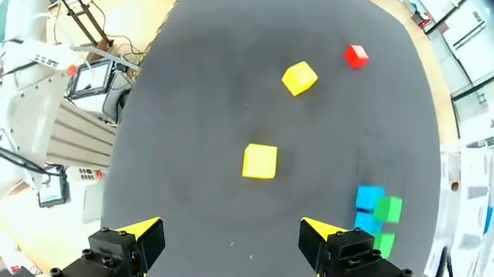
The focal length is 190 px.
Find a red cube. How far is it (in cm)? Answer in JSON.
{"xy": [355, 54], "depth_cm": 23.6}
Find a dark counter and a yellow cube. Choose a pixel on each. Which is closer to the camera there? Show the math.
Dark counter: at (216, 54), depth ≈ 23.3 cm
Yellow cube: at (259, 162), depth ≈ 18.5 cm
Comparison: 18.5 < 23.3
Closer: yellow cube
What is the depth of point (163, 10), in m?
1.04
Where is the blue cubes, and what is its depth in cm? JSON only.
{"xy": [368, 198], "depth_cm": 20.0}
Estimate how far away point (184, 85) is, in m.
0.22
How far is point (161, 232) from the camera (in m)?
0.10
